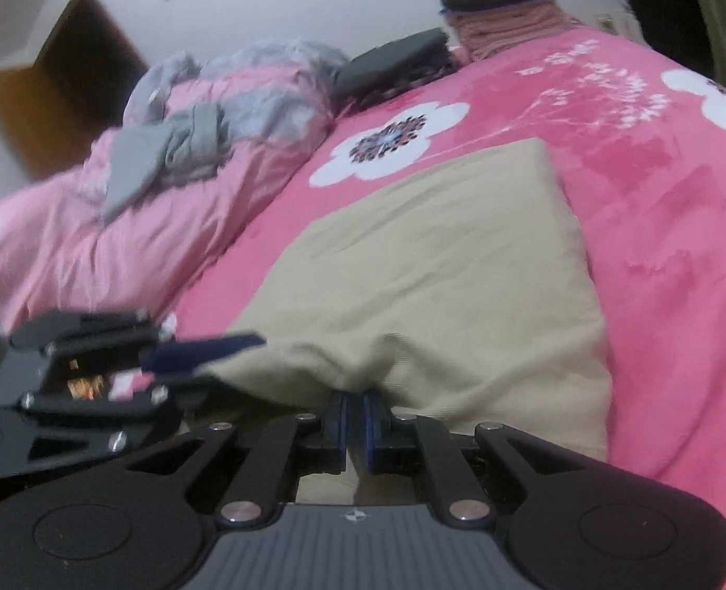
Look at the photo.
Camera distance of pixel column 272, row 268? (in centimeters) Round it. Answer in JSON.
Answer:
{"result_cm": 31}
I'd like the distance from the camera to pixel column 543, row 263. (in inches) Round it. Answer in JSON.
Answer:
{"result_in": 7}
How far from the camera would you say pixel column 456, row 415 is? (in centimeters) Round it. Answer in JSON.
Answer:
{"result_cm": 12}
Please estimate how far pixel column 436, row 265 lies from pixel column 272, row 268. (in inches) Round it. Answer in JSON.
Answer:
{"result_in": 6}
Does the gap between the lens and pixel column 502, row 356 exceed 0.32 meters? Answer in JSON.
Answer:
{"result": false}
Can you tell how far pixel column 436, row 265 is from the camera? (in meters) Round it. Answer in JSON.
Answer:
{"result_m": 0.22}
